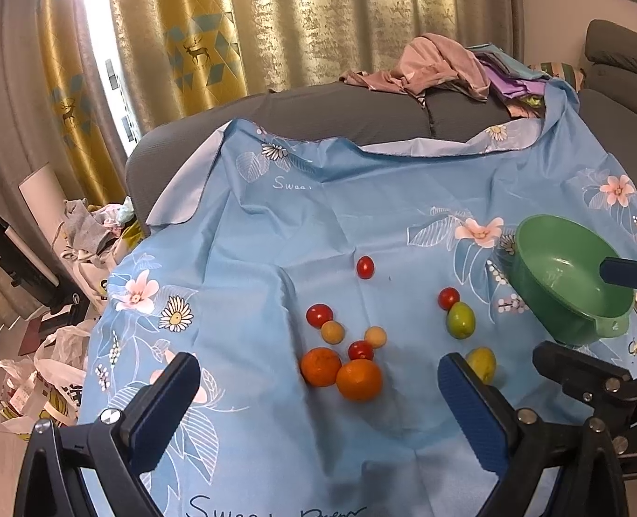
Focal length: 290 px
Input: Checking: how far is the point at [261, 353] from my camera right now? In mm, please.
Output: Around 312 mm.
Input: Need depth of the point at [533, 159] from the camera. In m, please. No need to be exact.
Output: About 0.57 m from the camera.
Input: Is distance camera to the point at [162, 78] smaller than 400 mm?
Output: nope
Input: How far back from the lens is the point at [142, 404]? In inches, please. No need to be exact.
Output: Estimated at 3 in.
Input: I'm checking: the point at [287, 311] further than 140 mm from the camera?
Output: yep
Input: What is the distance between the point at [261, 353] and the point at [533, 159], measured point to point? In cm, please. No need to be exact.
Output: About 79 cm apart.
